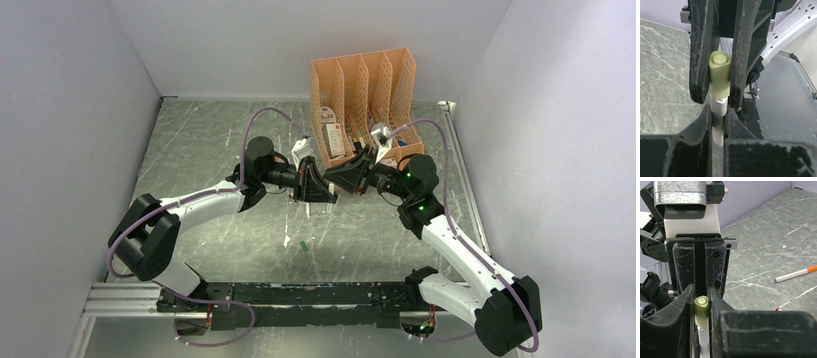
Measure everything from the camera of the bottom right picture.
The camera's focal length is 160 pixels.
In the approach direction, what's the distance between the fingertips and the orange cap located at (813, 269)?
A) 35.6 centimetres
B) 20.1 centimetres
B

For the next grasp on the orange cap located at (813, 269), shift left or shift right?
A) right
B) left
A

